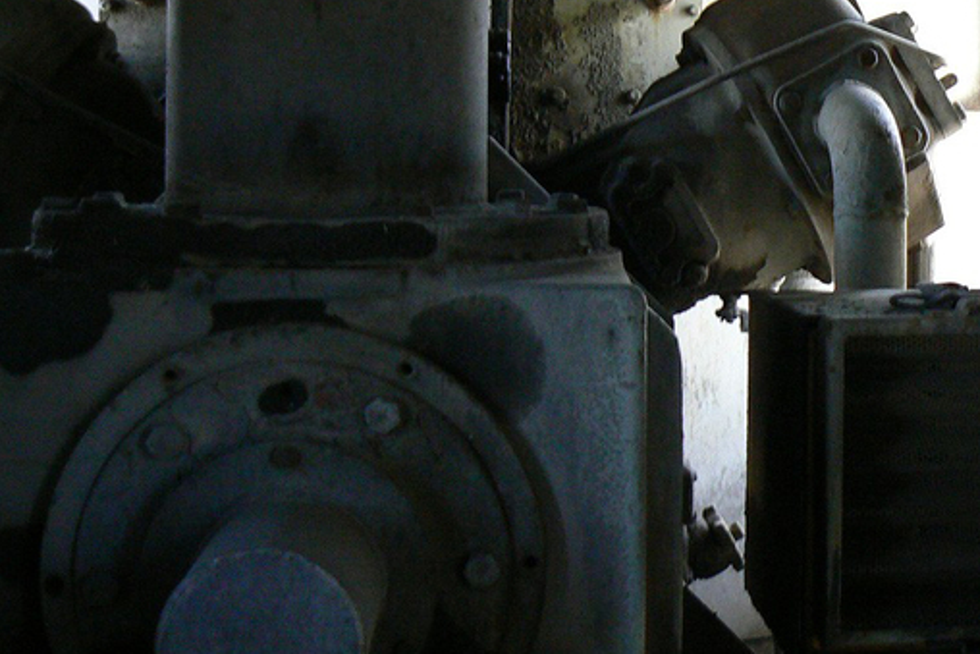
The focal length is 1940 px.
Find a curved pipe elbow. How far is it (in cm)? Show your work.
Pixel: (865, 188)
Edges: (855, 81), (874, 286)
Apparent span = sqrt((874 - 855)^2 + (286 - 81)^2) = 206 px
Real span ≈ 19.4 cm
Distance from the camera = focal length * real span / apparent span = 1940 * 19.4 / 206 = 182.7 cm
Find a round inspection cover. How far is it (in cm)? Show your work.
Pixel: (298, 460)
Edges: (58, 483), (533, 490)
Apparent span = sqrt((533 - 58)^2 + (490 - 483)^2) = 475 px
Real span ≈ 33.3 cm
Distance from the camera = focal length * real span / apparent span = 1940 * 33.3 / 475 = 136.0 cm
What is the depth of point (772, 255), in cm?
205.1
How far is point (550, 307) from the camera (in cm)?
138.4
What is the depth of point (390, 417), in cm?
136.0
